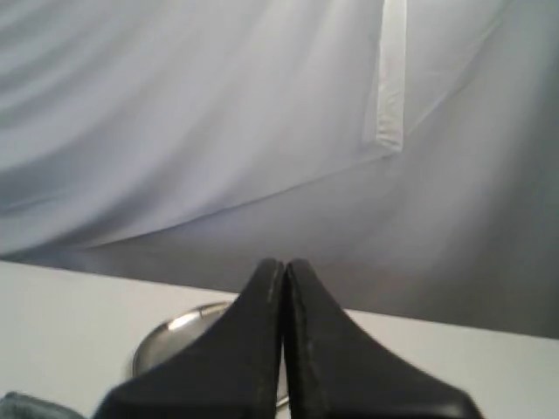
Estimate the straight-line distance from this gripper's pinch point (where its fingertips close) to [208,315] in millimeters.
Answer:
636

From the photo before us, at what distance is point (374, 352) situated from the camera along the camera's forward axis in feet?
0.232

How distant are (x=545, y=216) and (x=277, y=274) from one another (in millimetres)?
1096

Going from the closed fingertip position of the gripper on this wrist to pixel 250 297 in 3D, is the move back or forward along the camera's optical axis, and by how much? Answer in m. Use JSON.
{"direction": "back", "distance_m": 0.028}

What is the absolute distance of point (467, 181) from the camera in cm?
104.1

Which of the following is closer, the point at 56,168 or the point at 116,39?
the point at 116,39

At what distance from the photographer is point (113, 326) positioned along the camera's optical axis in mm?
710

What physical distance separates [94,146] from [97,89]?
162 millimetres

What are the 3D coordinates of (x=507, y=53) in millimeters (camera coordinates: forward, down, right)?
(950, -303, 498)

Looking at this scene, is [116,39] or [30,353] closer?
[30,353]

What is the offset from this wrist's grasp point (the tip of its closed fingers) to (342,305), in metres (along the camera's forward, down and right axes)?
(1.111, 0.289, 0.180)

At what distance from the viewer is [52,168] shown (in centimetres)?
129.6

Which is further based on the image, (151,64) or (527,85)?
(151,64)

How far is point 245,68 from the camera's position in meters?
1.082

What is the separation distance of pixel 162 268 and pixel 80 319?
0.602 m

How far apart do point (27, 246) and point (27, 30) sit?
68.1 centimetres

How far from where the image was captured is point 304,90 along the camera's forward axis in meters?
1.068

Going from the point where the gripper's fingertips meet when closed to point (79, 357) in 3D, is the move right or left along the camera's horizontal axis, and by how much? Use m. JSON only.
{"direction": "left", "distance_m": 0.295}

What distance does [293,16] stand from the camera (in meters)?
1.024

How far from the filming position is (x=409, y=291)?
1.159 metres

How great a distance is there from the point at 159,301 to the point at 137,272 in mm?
625

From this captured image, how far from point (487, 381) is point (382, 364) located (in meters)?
0.630

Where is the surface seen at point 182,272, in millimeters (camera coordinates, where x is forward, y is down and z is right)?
(1321, 248, -295)

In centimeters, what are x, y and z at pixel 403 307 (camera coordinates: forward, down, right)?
(117.5, 31.4, 33.7)

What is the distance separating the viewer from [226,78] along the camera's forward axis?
3.608 ft

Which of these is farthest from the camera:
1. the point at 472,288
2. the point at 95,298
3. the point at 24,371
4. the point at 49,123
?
the point at 49,123

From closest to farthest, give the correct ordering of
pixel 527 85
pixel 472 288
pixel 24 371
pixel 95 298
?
pixel 24 371 < pixel 95 298 < pixel 527 85 < pixel 472 288
